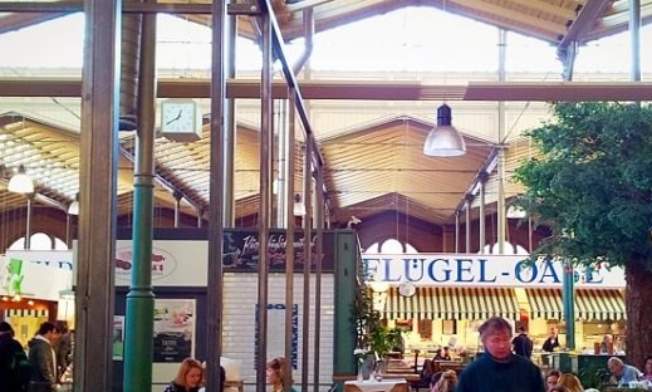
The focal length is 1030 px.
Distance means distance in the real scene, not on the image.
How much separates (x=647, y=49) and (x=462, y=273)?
964cm

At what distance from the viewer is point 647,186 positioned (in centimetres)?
1583

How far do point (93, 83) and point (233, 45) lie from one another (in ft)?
35.2

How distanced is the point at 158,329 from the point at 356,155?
48.5 feet

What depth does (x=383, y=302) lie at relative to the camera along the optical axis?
86.2ft

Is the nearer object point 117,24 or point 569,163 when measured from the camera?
point 117,24

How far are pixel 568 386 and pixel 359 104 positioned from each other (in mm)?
13803

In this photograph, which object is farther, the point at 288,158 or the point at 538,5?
the point at 538,5

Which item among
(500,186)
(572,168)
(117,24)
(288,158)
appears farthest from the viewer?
(500,186)

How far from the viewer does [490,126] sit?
74.7 feet

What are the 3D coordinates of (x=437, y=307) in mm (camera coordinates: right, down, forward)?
(2889, 2872, 26513)

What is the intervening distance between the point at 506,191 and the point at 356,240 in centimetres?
1823

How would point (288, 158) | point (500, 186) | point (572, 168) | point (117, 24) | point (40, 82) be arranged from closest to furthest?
point (117, 24), point (288, 158), point (40, 82), point (572, 168), point (500, 186)

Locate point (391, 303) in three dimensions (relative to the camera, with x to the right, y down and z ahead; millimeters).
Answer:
(1693, 2782, 26619)

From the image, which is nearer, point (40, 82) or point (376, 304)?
point (40, 82)

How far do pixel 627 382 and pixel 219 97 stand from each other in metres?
11.4

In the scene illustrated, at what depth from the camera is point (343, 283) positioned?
41.8ft

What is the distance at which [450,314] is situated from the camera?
2621 cm

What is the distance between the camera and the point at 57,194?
109ft

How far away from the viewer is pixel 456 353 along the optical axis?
82.9 feet

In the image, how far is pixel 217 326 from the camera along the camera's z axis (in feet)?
12.9

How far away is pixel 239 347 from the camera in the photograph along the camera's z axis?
12.7m

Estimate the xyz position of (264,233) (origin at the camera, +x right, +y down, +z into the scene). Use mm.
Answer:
(-318, 193, 5362)
